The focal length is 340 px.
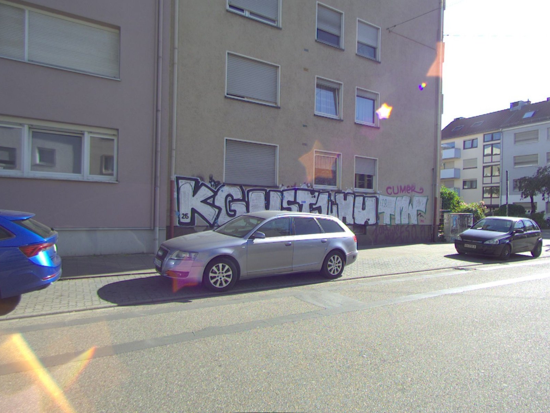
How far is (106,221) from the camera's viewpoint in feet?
30.3

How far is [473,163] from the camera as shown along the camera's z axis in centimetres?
4796

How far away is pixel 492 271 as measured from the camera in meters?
8.88

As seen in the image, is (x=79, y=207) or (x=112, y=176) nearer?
(x=79, y=207)

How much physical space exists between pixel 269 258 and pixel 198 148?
5.20 metres

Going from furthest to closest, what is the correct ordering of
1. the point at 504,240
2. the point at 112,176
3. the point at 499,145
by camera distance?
the point at 499,145, the point at 504,240, the point at 112,176

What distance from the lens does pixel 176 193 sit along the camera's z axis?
1032cm

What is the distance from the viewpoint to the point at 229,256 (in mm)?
6679

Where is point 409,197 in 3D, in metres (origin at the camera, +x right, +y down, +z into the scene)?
(6.36, -0.42, 16.10)

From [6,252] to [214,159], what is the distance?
6814 mm

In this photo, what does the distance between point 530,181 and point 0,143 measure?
41748 mm

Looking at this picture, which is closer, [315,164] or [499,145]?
[315,164]

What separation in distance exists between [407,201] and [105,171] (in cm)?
1279

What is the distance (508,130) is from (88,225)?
50491 millimetres

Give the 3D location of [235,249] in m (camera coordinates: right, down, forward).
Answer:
(-0.77, 0.80, 6.53)

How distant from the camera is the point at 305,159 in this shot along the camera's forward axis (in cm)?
1284

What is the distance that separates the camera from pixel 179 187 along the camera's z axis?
10.4 metres

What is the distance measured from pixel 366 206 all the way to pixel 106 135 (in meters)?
10.3

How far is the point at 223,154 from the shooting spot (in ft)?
36.6

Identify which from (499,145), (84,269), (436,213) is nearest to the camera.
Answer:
(84,269)

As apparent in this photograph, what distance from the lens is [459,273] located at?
341 inches

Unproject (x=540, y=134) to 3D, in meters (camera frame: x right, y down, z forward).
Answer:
(31.75, -8.29, 41.15)

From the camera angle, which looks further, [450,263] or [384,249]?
[384,249]
